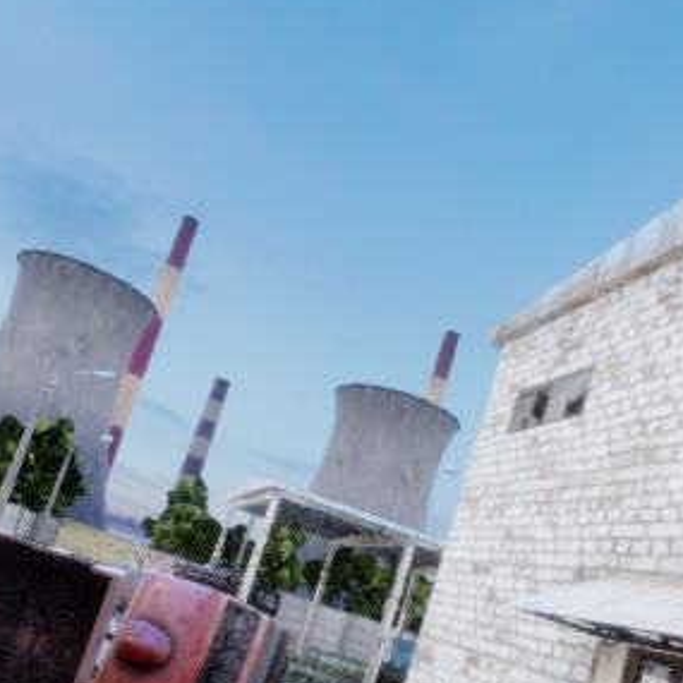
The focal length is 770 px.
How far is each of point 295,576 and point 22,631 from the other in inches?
2065

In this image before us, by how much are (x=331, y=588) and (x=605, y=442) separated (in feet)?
170

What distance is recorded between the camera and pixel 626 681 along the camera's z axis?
55.4 ft

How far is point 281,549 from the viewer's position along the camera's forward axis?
61218 mm

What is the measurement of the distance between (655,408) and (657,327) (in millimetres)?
1654

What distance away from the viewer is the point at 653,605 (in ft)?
29.6

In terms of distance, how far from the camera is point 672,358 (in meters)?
12.6

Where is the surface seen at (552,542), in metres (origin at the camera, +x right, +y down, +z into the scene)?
(3.79, 3.70, 13.48)

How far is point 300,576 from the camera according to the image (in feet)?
204

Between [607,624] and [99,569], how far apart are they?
642cm

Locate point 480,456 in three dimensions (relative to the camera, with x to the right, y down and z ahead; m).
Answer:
(3.25, 2.82, 17.88)

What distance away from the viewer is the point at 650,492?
11.6 metres

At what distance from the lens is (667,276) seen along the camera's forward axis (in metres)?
13.8

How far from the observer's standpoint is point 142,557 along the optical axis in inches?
1374

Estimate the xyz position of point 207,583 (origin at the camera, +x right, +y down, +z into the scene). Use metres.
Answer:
(-6.47, 11.78, 35.27)

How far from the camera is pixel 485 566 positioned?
15.4 metres

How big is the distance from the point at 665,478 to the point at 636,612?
124 inches
